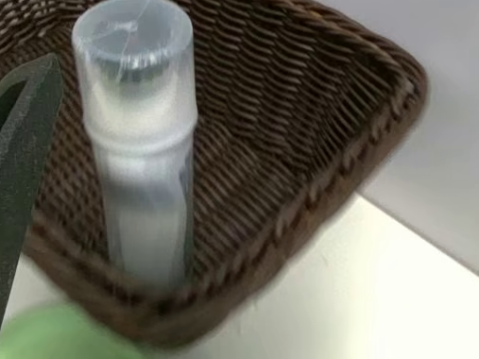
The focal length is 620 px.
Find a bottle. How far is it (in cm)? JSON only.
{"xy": [138, 135], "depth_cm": 20.5}
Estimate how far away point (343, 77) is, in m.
0.322
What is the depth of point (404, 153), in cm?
34.0
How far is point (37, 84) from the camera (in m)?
0.109
